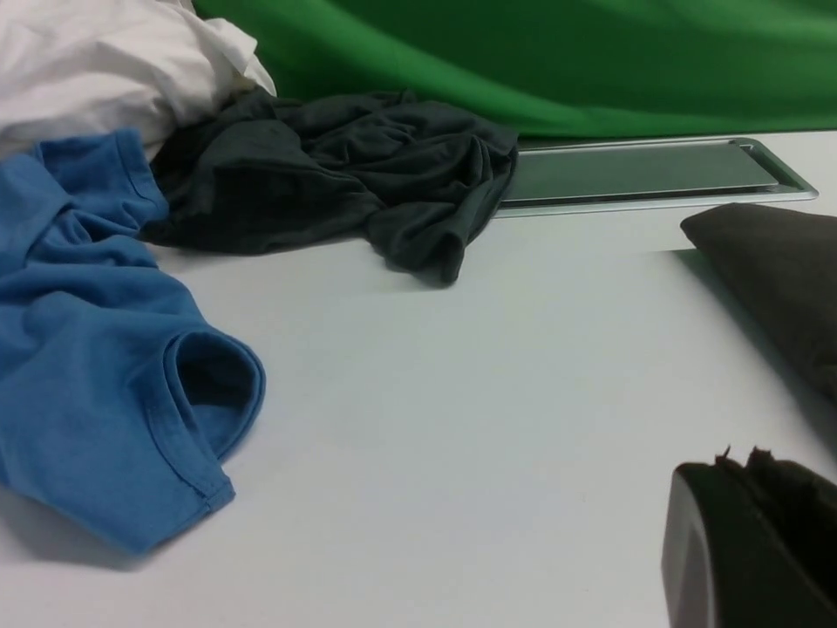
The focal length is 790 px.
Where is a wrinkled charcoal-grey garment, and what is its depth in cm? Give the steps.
Position in the image: (339, 174)
Edge pixels: (159, 152), (503, 199)
Size in the image = sqrt((503 - 159)^2 + (199 - 152)^2) = 347 px
Physical size: about 24.1 cm
Distance = focal length * physical size / size in the image = 790 * 24.1 / 347 = 54.9 cm
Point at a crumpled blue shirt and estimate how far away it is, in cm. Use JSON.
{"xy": [70, 349], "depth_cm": 33.8}
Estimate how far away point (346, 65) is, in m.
0.607
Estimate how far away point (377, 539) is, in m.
0.314
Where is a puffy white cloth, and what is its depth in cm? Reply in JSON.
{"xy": [43, 79], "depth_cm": 49.4}
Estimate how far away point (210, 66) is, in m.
0.538
